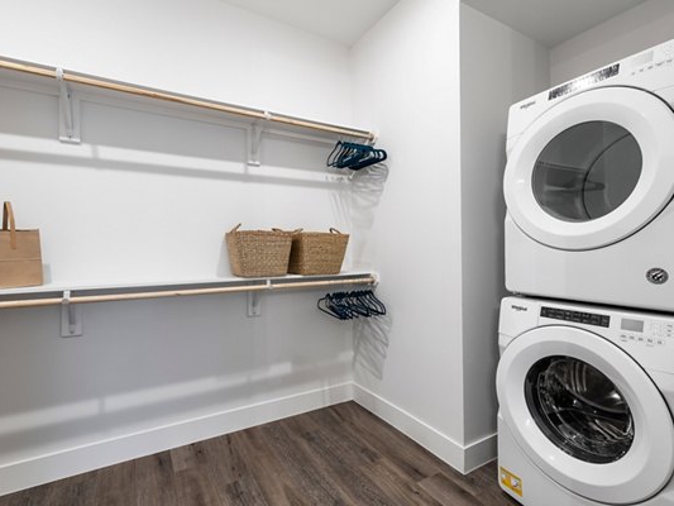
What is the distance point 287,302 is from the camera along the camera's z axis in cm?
201

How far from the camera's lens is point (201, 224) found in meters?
1.77

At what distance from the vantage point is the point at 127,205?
5.27ft

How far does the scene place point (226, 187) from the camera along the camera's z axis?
1833 mm

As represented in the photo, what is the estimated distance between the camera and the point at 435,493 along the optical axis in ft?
4.55

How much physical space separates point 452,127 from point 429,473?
1.49 meters

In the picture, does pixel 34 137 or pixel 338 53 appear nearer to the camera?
pixel 34 137

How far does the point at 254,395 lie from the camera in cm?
191

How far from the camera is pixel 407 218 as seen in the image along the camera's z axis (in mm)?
1800

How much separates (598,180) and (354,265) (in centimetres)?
131

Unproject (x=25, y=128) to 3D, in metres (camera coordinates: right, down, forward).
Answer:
(-1.26, -0.50, 1.42)

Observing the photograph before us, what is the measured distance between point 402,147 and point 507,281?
857mm

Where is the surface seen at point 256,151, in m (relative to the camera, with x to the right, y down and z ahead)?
(-0.43, -0.54, 1.87)

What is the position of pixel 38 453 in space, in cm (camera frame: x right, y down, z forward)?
(-123, 82, 145)

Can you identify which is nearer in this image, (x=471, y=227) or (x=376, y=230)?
(x=471, y=227)

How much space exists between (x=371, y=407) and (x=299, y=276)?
92cm

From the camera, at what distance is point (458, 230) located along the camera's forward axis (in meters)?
1.51

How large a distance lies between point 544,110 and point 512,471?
4.28ft

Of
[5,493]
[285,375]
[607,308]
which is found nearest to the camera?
[607,308]

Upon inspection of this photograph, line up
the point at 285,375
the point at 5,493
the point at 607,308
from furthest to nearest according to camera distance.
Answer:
1. the point at 285,375
2. the point at 5,493
3. the point at 607,308

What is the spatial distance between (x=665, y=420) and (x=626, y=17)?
5.49ft

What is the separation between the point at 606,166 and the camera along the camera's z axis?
1.21 meters

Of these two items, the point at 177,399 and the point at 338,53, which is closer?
the point at 177,399
